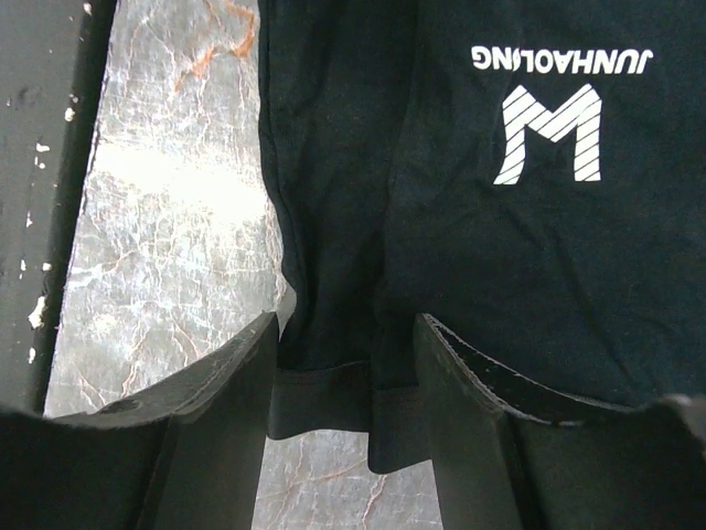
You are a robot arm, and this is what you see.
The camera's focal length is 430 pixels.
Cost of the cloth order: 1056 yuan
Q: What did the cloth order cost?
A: The cloth order cost 1056 yuan.
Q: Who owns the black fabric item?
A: Can't tell from the photo.
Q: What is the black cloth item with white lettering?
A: A piece of clothing
Q: how far is the spot at (519,222) in front of gripper along the direction its pointing
A: 0.018 m
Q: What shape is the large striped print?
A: It has a zigzag shape, like a letter M as seen in the photo.
